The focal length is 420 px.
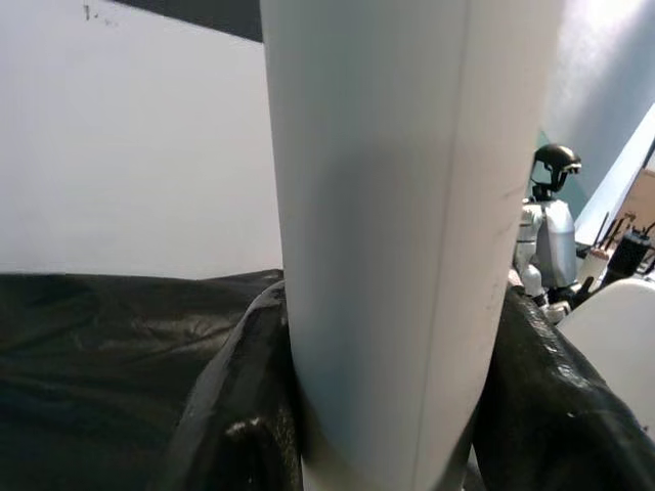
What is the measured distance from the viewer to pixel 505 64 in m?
0.052

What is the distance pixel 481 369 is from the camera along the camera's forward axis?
63mm

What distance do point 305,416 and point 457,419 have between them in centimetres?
2.4

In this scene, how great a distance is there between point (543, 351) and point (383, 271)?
0.098ft

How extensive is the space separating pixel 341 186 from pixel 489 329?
0.031m

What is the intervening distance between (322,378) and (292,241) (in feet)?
0.069

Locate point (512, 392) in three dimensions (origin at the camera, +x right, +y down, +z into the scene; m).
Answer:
(0.026, 0.022, 0.061)

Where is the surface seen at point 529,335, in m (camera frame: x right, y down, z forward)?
(0.031, 0.015, 0.066)

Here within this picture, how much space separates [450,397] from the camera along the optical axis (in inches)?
2.40

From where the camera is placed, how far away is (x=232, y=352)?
0.064 metres

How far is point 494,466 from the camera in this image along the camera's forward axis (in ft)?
0.214

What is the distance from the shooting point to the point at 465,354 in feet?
0.194

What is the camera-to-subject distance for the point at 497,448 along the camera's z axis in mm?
64

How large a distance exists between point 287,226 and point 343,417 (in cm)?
3.0

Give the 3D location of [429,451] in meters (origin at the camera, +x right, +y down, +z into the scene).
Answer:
(0.014, 0.032, 0.063)

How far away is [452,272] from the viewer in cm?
5.4

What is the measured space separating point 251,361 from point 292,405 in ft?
0.034

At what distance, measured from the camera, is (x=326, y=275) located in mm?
55
